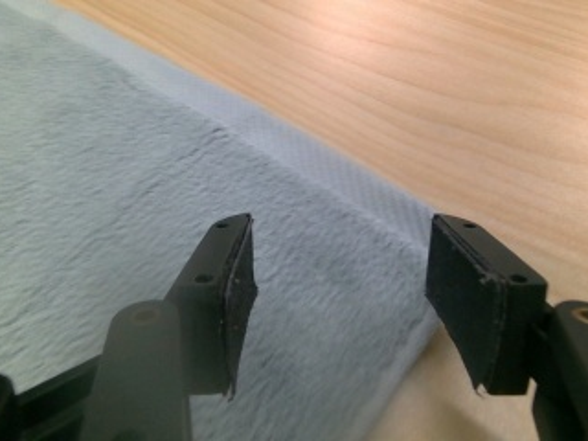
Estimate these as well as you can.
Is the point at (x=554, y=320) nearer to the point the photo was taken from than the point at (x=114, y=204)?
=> Yes
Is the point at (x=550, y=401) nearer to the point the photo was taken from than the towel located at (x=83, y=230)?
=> Yes
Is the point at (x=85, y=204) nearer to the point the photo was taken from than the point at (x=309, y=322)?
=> No
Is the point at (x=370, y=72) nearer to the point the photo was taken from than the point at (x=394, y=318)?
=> No
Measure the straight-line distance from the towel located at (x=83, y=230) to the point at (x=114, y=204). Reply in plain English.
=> I'd say 13 mm.
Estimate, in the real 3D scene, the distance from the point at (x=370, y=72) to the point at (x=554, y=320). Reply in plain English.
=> Around 135 mm, point to point.
